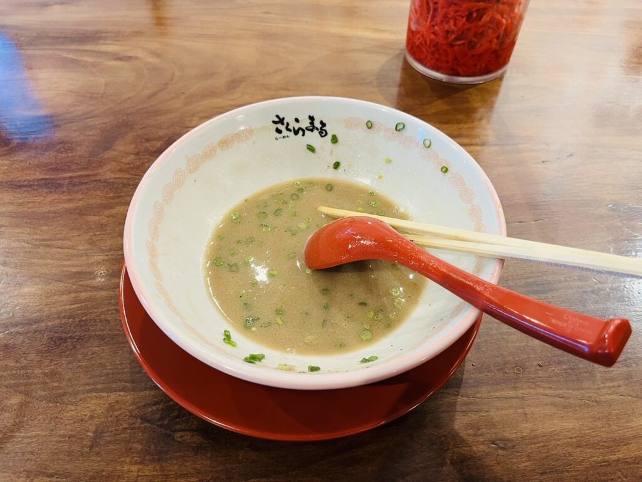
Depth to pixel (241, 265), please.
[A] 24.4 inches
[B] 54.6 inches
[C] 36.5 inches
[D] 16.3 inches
[D] 16.3 inches
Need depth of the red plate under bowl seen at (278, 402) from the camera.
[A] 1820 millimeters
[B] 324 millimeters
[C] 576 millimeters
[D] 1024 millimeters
[B] 324 millimeters
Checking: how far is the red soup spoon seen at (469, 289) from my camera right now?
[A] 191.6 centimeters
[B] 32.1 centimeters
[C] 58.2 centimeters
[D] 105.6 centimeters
[B] 32.1 centimeters
